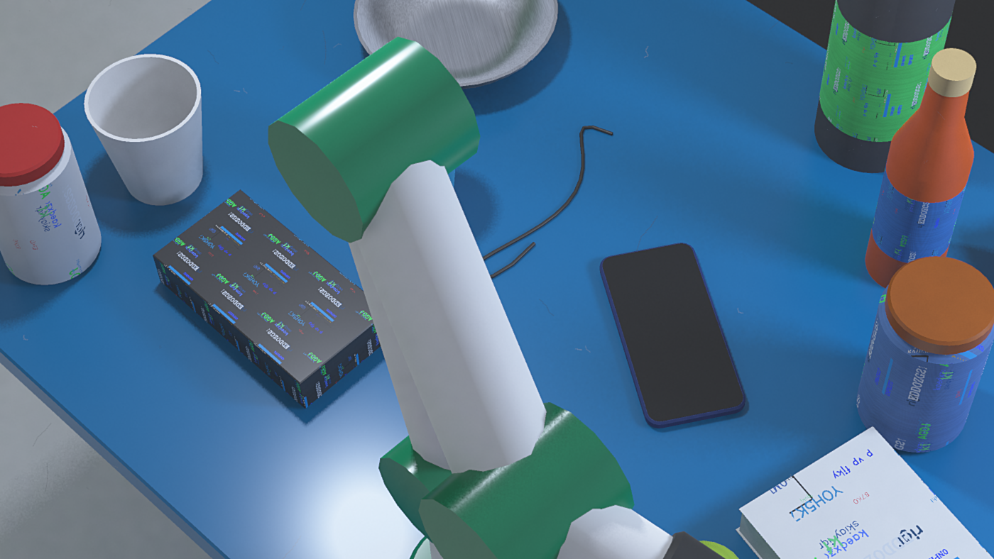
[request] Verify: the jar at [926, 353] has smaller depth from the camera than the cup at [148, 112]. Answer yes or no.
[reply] Yes
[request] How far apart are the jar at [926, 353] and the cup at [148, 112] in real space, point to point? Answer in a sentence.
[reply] It comes to 0.66 metres.
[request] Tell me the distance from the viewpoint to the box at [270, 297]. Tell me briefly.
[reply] Somewhere near 1.41 metres.
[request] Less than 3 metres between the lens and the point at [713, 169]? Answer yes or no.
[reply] Yes
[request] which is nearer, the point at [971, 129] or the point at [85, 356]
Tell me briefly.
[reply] Going with the point at [85, 356].
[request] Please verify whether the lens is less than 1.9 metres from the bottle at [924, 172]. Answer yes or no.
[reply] Yes
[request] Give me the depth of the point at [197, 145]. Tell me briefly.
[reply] 1.48 metres.
